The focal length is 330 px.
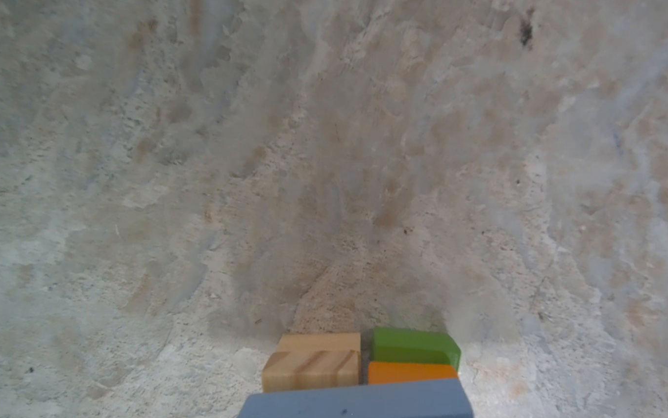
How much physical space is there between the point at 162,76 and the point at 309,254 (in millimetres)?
75

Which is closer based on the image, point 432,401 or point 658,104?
point 432,401

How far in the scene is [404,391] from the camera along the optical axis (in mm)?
83

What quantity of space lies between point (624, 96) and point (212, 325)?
0.17m

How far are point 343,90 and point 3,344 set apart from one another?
16.1 centimetres

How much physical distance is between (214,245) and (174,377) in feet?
0.18

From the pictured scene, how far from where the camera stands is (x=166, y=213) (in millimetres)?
126

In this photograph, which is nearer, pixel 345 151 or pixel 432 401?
pixel 432 401

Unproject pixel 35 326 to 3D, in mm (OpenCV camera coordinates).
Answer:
(-117, 44, 132)

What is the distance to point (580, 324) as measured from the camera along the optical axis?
0.11 metres

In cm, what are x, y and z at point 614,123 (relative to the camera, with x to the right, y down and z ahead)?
(9.6, -2.7, 11.1)

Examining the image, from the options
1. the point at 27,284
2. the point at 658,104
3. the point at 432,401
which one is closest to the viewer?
the point at 432,401

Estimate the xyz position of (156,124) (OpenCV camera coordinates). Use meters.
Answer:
(-0.062, -0.026, 0.125)

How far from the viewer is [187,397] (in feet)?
0.42

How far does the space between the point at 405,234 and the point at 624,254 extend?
0.262ft

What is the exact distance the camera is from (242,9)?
12.1 centimetres

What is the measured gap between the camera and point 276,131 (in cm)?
12.1

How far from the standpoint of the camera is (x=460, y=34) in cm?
11.5

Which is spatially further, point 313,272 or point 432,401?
point 313,272

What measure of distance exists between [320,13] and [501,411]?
151 millimetres

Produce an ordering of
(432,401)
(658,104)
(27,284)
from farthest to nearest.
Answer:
1. (27,284)
2. (658,104)
3. (432,401)

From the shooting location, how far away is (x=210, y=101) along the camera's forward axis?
0.403ft

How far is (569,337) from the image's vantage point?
0.374 feet
